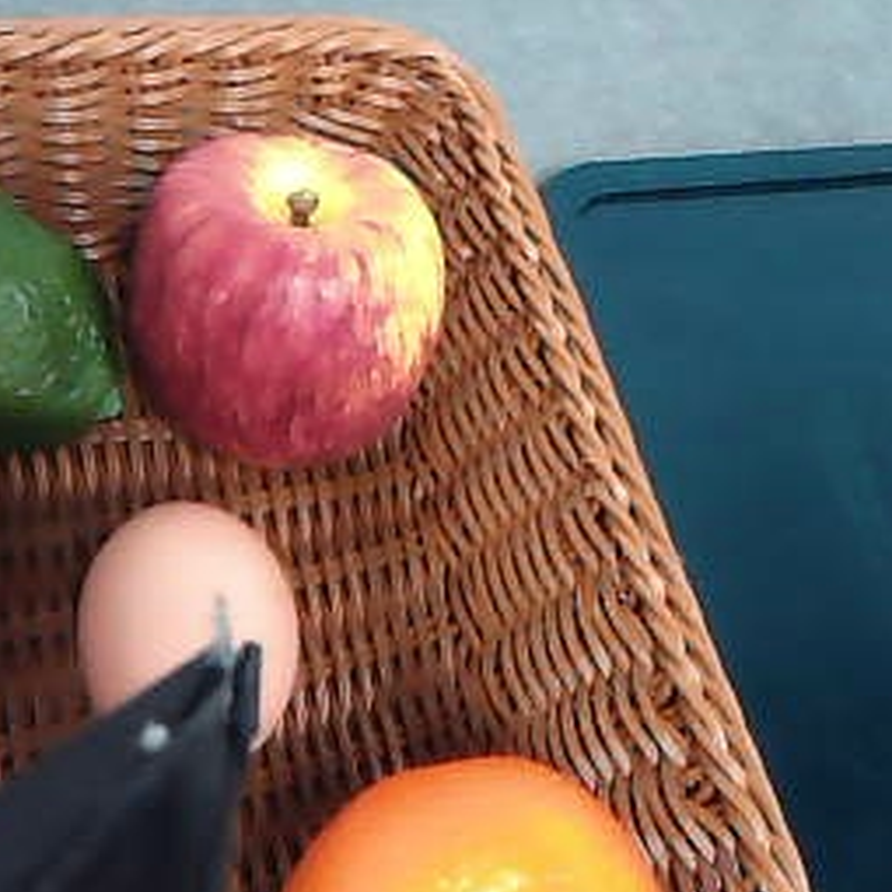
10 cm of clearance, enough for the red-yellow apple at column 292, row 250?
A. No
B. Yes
B. Yes
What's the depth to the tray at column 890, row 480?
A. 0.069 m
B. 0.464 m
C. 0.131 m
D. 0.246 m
B. 0.464 m
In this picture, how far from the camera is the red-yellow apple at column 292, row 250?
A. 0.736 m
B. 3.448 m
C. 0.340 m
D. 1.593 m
C. 0.340 m
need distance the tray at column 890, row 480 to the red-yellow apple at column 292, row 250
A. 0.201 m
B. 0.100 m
A. 0.201 m
